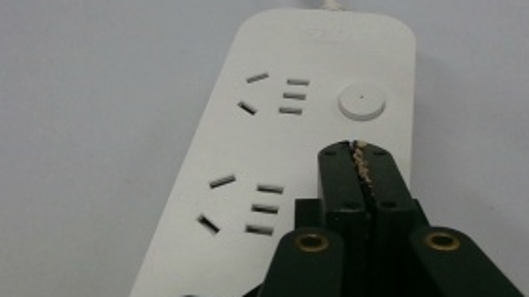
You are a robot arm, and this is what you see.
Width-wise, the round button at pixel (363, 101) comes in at 1.4 cm.
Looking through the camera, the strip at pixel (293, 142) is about 12.6 cm away.
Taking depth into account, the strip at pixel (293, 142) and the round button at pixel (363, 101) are 2.7 cm apart.
